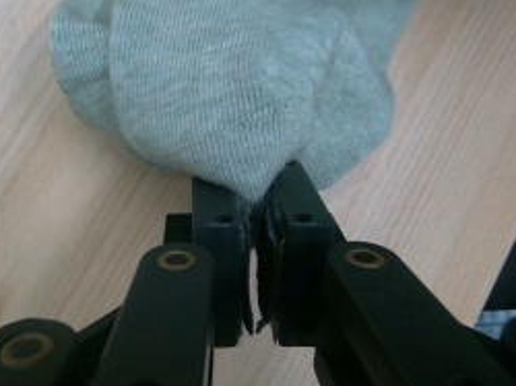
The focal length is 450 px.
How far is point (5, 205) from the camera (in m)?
0.10
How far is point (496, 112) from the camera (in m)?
0.14
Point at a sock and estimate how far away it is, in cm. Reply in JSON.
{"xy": [228, 62], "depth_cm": 7.9}
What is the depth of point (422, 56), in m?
0.13
